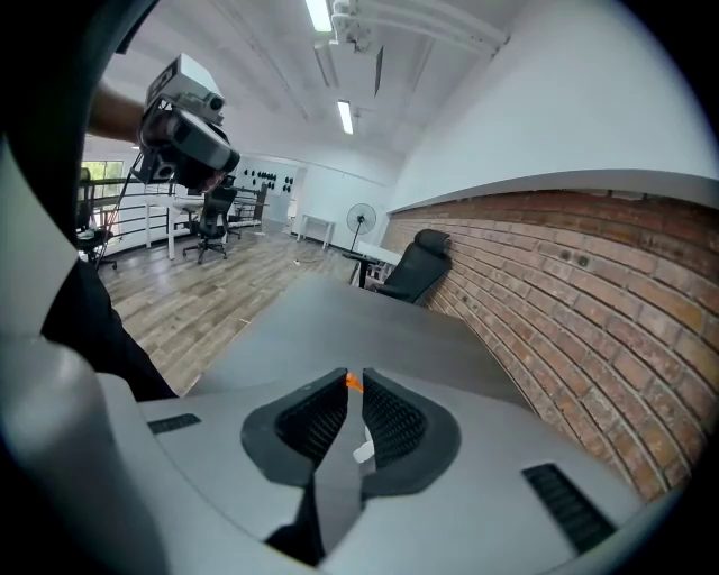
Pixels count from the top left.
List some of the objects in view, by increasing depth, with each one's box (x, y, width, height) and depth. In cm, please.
- black office chair: [345, 229, 107, 74], 122.2 cm
- black office chair: [182, 186, 55, 78], 157.2 cm
- white table: [356, 241, 46, 25], 173.8 cm
- standing fan: [347, 203, 29, 50], 391.1 cm

